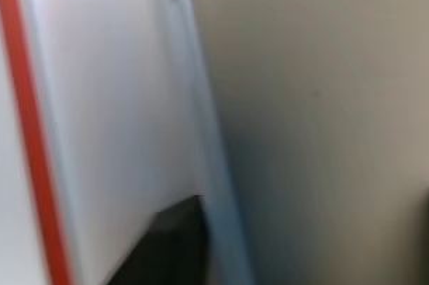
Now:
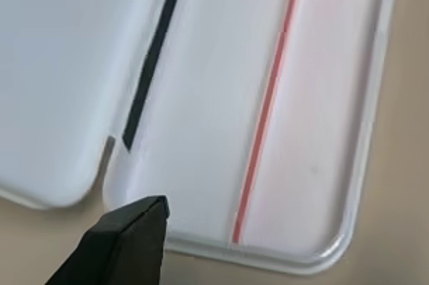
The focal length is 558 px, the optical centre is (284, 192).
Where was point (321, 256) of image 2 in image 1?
out of view
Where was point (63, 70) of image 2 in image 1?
out of view
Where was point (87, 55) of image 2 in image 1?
out of view
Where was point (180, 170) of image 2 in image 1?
out of view
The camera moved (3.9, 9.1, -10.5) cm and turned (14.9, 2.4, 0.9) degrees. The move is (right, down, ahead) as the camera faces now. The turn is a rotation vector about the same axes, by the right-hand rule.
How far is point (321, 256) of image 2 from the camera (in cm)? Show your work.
Same point in image 1: out of view, so can't triangulate
Depth by eye ≈ 19.0 cm
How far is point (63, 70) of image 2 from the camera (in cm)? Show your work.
Same point in image 1: out of view, so can't triangulate
Depth by eye ≈ 18.4 cm
